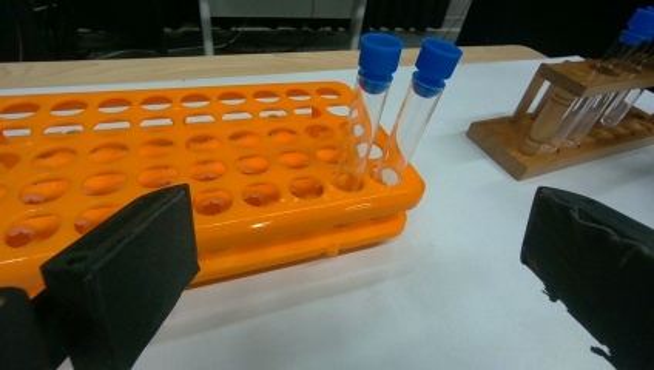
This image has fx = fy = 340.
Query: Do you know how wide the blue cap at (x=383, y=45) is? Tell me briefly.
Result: The width of the blue cap at (x=383, y=45) is 1.4cm.
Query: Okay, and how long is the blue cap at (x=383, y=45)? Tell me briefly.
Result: The physical length of the blue cap at (x=383, y=45) comes to roughly 2.3cm.
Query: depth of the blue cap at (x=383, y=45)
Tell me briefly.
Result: Looking through the camera, the blue cap at (x=383, y=45) is about 13.1cm away.
